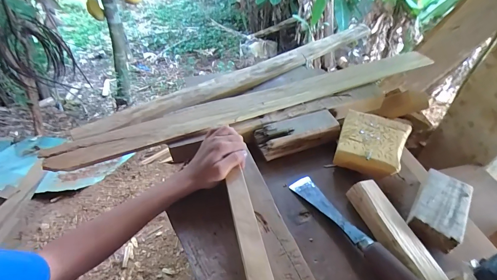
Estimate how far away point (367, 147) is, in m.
0.489
